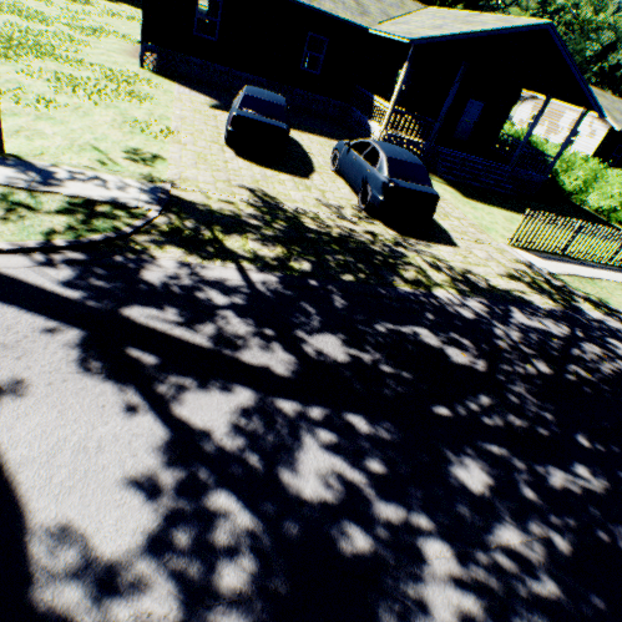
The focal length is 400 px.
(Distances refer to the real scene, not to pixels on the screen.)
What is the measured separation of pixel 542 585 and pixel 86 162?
10344mm

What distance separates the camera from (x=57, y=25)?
20.1 meters

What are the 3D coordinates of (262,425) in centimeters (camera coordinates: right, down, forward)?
(-54, 128, 456)

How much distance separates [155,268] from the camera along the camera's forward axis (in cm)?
629

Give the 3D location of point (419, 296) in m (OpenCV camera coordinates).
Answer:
(2.21, -0.31, 8.06)

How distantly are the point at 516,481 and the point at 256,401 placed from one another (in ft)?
11.1

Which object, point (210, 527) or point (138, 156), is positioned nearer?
point (210, 527)

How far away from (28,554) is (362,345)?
4456 millimetres

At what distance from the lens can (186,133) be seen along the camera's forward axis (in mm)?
12157

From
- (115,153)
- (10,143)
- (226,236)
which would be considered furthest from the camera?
(115,153)

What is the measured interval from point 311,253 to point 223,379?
3921 millimetres

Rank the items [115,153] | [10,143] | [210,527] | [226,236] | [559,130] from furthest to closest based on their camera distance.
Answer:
[559,130], [115,153], [10,143], [226,236], [210,527]

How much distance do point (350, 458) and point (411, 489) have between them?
2.43 ft

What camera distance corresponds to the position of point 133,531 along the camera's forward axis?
3394 mm

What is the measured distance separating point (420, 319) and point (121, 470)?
212 inches

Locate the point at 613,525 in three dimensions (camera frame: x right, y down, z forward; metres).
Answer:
(3.70, 2.61, 4.87)

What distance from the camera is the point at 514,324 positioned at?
8.29 m

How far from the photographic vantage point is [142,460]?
3872 mm

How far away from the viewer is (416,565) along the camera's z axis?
3.83 metres

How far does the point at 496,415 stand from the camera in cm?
585

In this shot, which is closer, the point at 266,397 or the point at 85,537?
the point at 85,537

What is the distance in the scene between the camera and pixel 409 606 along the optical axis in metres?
3.54

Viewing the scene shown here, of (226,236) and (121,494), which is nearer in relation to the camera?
(121,494)
